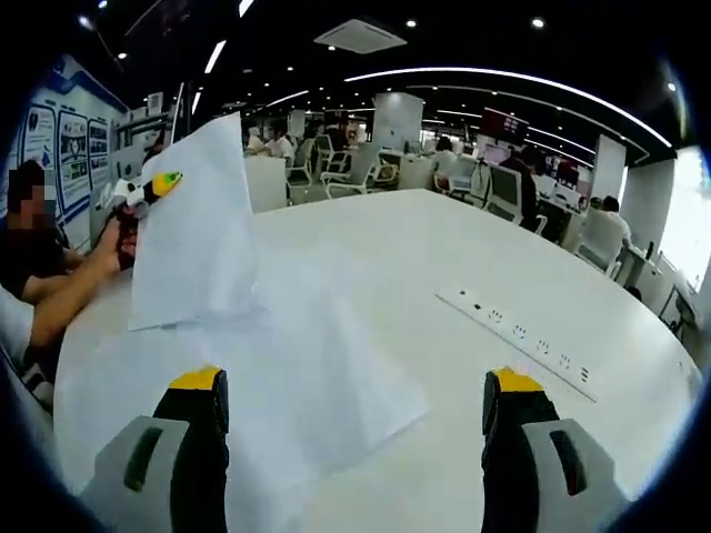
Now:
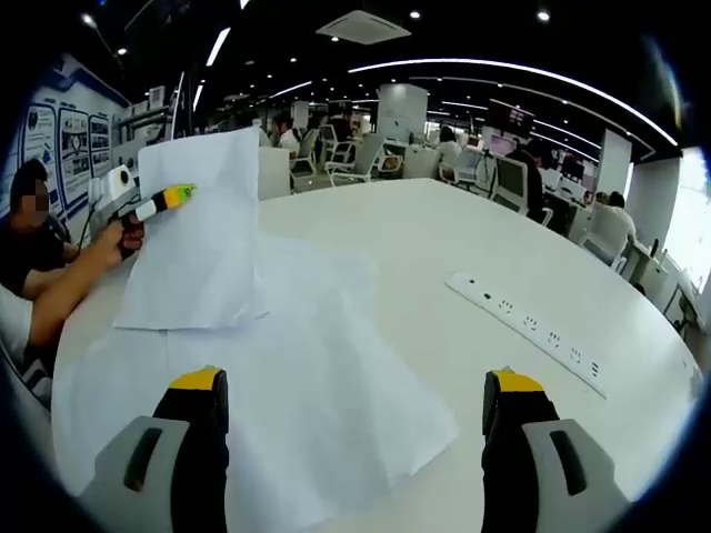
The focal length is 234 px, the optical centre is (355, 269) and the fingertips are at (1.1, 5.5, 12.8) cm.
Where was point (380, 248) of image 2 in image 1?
[375, 260]
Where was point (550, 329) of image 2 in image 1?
[539, 336]
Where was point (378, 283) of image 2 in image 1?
[371, 294]
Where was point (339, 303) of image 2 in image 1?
[329, 304]
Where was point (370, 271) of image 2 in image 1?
[361, 279]
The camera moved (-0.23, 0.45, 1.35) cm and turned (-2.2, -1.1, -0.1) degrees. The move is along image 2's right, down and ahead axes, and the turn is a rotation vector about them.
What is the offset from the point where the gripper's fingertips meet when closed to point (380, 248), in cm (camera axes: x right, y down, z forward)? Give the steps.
Match in image 1: (375, 260)
Lens distortion: small
Without the rotation = (375, 260) rotated by (2.2, 1.1, 0.1) degrees = (380, 251)
Shift in y = 251 - 248 = 3 px, too small to triangulate
Estimated depth ≈ 36.5 cm
Right of the camera = (x - centre x) · depth / focal length = (380 - 355) · 36.5 / 234 = 3.9 cm
Down from the camera = (y - centre y) · depth / focal length = (248 - 269) · 36.5 / 234 = -3.3 cm
From the fingertips = (right, down, depth) - fingertips = (3.9, -3.3, 36.5) - (1.1, 5.5, 12.8) = (2.8, -8.8, 23.7) cm
Between the fingers? no
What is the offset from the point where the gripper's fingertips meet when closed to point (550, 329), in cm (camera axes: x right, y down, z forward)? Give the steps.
Match in image 1: (539, 336)
Lens distortion: too large to triangulate
Estimated depth ≈ 22.2 cm
Right of the camera ≈ 25.7 cm
Down from the camera ≈ 7.9 cm
From the fingertips = (right, down, depth) - fingertips = (25.7, 7.9, 22.2) - (1.1, 5.5, 12.8) = (24.6, 2.4, 9.4) cm
Between the fingers? no
